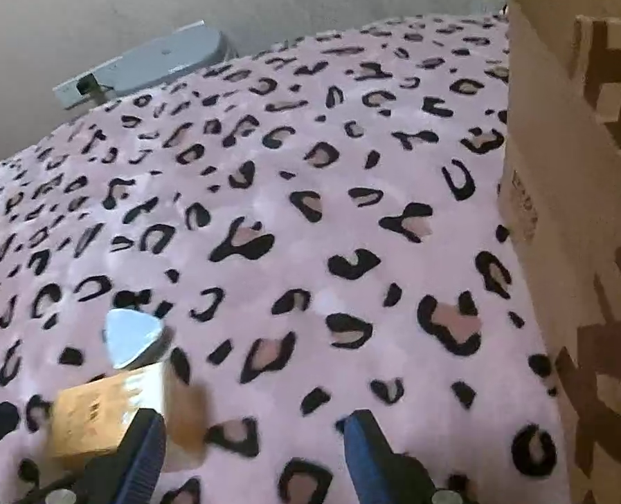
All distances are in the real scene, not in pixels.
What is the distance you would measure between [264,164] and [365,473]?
0.300 m

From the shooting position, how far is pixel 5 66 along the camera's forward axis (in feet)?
3.139

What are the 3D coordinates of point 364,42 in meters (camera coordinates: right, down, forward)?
(0.074, -0.262, 0.485)

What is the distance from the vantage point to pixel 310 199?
31.8cm

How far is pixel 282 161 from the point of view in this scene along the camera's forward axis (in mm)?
357

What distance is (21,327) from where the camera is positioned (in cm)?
29.5

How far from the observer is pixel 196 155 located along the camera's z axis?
40.2cm

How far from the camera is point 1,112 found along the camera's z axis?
3.488 ft

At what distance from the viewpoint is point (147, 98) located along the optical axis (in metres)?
0.523

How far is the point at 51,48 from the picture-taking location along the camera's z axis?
965 mm

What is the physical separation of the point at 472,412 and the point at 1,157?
62.15 inches

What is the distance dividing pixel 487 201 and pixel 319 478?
21.4cm

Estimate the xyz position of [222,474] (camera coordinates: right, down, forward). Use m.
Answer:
(-0.046, 0.121, 0.206)

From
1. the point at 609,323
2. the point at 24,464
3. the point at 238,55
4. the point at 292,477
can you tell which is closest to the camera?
the point at 609,323

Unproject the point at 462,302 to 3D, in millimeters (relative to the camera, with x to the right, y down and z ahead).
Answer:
(91, 28, 241)

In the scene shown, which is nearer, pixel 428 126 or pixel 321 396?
pixel 321 396

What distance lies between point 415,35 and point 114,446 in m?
0.532

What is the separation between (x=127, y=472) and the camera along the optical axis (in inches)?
3.07

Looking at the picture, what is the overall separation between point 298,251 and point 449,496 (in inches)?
8.84

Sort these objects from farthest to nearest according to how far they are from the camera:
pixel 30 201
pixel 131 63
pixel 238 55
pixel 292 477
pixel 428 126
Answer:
1. pixel 238 55
2. pixel 131 63
3. pixel 30 201
4. pixel 428 126
5. pixel 292 477

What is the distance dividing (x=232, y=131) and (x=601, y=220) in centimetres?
35.5

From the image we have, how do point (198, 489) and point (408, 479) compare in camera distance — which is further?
point (198, 489)

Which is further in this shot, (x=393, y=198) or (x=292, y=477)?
(x=393, y=198)
